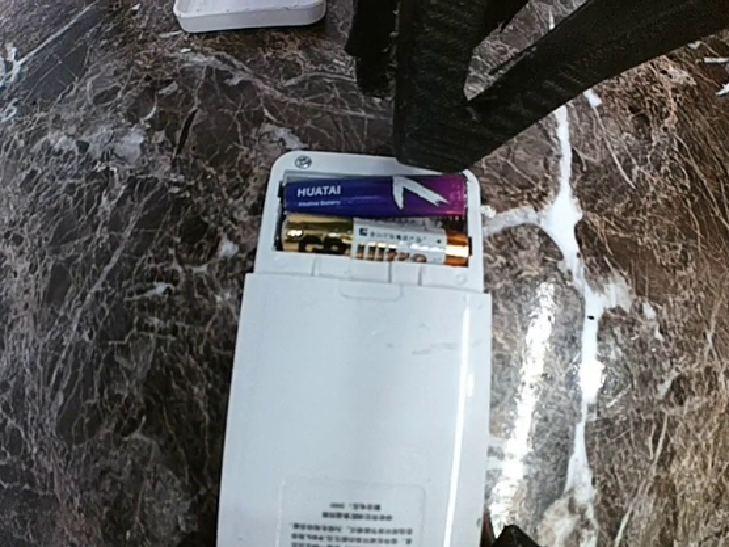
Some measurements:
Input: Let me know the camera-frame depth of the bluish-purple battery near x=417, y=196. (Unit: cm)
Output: 10.0 cm.
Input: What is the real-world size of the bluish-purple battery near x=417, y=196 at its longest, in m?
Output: 0.043 m.
